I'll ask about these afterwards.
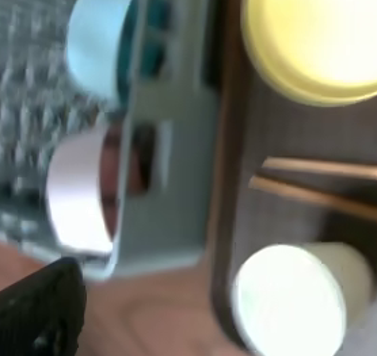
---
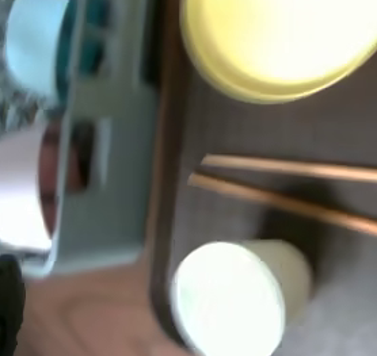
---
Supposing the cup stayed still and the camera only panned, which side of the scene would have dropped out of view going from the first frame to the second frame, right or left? left
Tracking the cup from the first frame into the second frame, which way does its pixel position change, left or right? left
